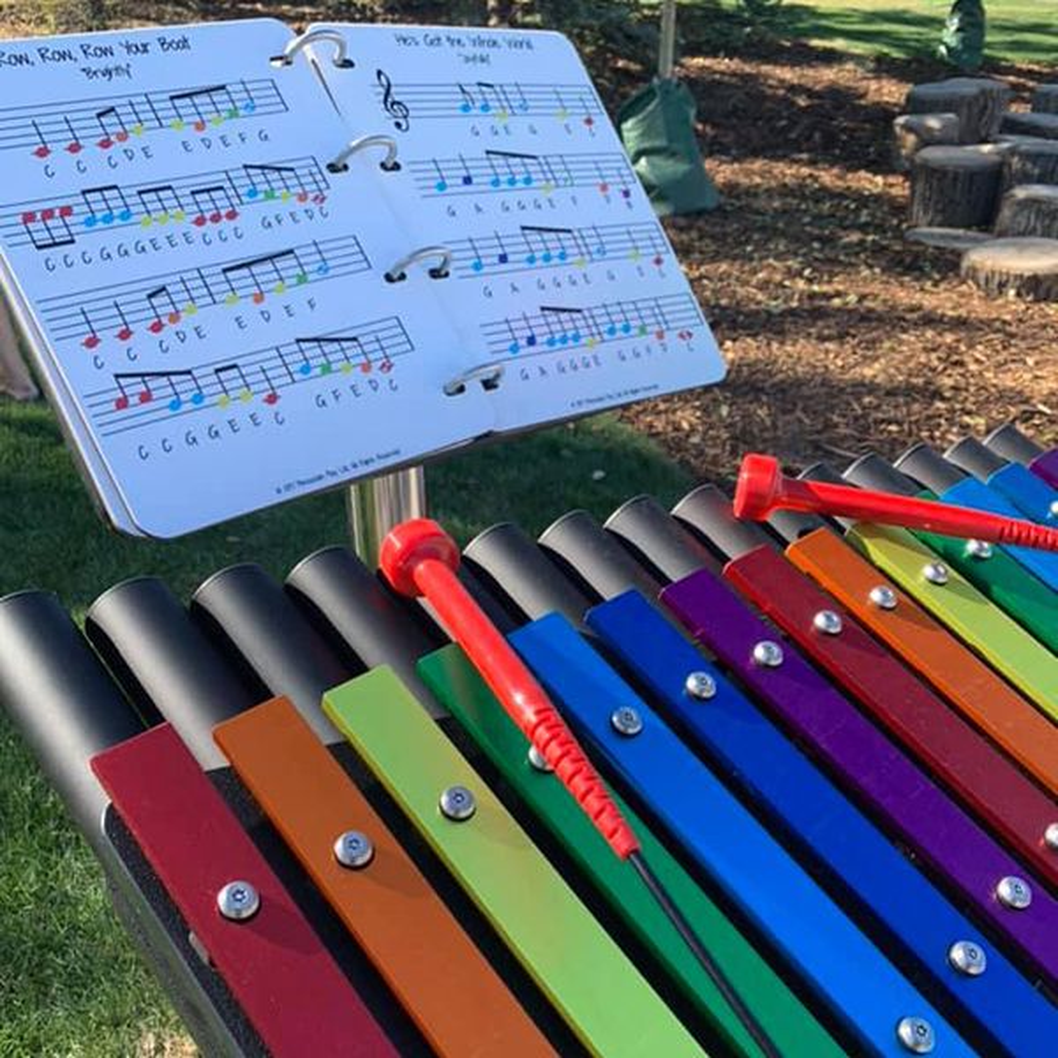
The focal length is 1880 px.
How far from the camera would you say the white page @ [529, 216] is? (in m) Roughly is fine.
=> 1.3 meters
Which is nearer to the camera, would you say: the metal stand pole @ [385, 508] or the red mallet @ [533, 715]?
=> the red mallet
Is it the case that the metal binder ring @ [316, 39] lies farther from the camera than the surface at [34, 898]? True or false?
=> false
